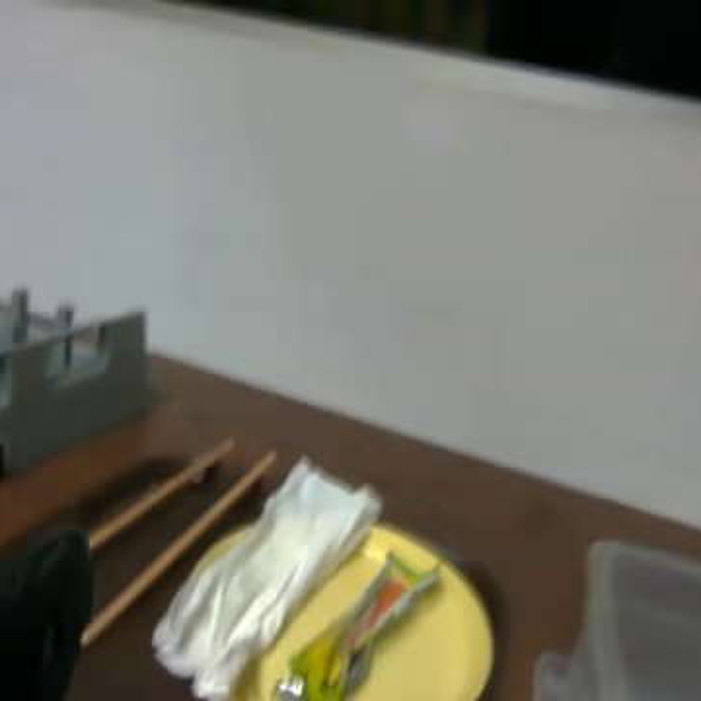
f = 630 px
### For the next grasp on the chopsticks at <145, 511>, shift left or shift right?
Left.

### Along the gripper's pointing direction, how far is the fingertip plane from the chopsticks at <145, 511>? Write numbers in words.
Twenty-nine centimetres.

